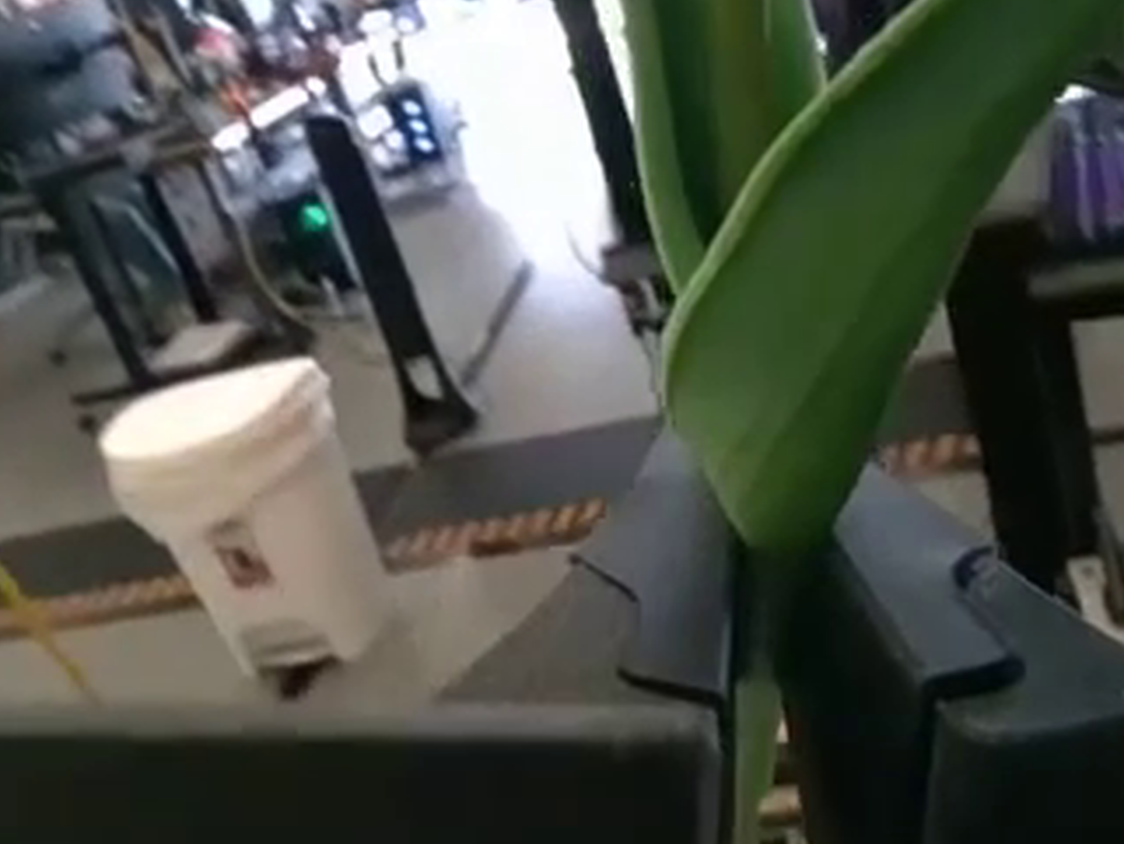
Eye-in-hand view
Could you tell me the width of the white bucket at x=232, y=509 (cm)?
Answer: ~39.5 centimetres
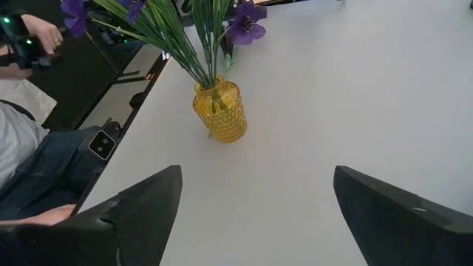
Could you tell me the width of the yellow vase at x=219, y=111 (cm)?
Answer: ~6.6 centimetres
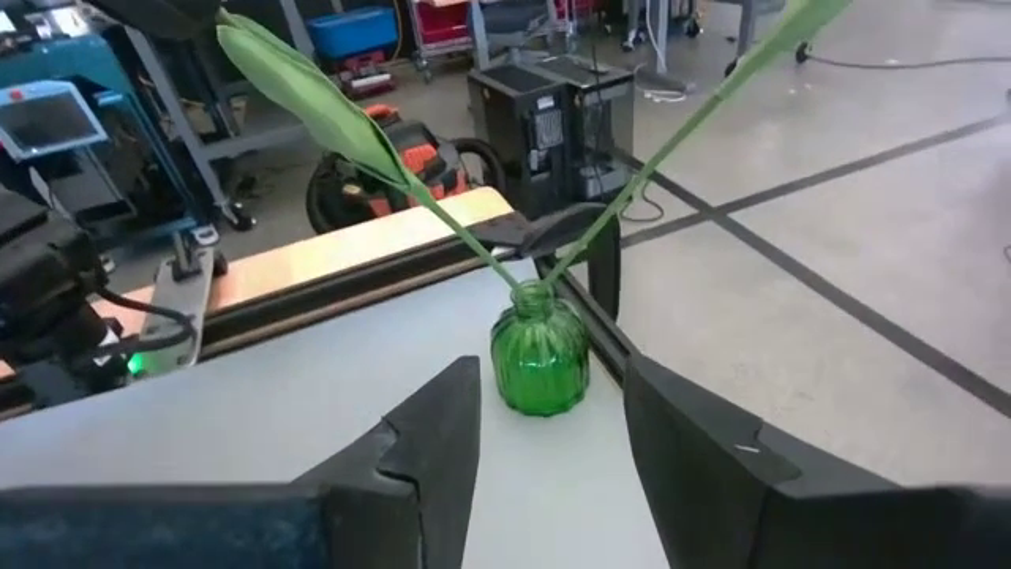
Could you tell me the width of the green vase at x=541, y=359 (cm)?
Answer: ~6.3 centimetres
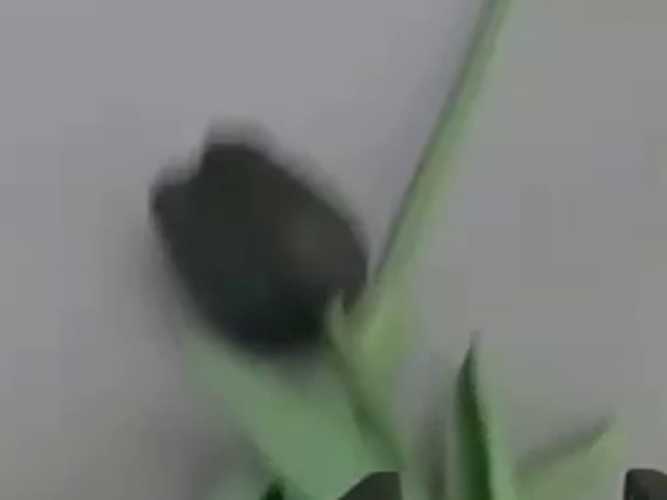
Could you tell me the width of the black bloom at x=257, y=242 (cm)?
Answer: ~4.2 centimetres
